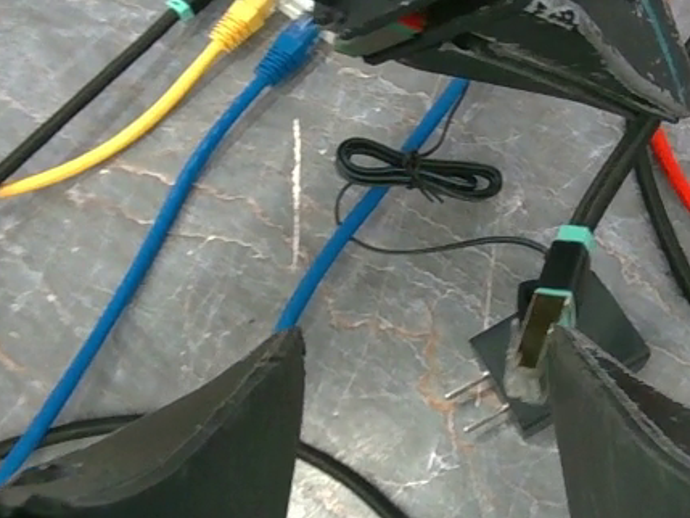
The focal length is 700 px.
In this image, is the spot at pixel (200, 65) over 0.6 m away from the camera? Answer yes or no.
No
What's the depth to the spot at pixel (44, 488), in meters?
0.07
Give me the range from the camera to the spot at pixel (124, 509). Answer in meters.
0.07
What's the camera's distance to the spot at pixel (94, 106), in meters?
0.33
